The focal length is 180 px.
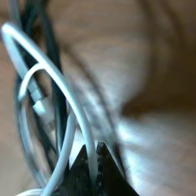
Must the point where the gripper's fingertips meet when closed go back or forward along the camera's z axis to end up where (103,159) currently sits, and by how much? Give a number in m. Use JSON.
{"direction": "back", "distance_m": 0.020}

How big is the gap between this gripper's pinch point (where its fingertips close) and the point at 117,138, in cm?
3.0

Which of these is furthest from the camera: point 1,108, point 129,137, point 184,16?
point 1,108

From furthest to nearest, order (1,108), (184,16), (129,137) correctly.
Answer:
(1,108) > (129,137) > (184,16)

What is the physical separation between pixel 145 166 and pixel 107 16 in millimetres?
94

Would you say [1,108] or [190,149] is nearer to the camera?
[190,149]

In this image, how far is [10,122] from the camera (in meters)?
0.15

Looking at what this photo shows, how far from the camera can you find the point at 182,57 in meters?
0.09

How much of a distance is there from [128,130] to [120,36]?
2.24 inches

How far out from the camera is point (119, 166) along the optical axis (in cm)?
12.3

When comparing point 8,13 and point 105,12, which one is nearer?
point 105,12

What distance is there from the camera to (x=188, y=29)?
8.4 centimetres

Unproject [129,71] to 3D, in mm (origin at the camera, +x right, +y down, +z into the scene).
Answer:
(17, -15, 100)

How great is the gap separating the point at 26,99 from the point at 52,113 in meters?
0.02

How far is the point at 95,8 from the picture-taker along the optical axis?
3.79 inches

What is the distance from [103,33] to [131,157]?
80mm

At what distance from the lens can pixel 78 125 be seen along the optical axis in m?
0.12

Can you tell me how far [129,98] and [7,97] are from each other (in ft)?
0.34

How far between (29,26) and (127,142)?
0.326 ft

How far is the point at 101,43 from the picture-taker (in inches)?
3.98

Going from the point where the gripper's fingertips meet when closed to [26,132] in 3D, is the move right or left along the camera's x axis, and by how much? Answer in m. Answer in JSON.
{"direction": "left", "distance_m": 0.054}

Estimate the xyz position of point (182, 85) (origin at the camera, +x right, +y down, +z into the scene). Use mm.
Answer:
(43, -6, 92)

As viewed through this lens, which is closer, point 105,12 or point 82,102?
point 105,12

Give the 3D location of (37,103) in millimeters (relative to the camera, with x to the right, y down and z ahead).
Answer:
(-42, 4, 122)

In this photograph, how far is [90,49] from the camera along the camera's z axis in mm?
105

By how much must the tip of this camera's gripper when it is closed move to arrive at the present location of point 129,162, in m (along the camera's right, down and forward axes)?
(0.026, 0.009, 0.024)

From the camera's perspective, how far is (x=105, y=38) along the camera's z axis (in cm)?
10.0
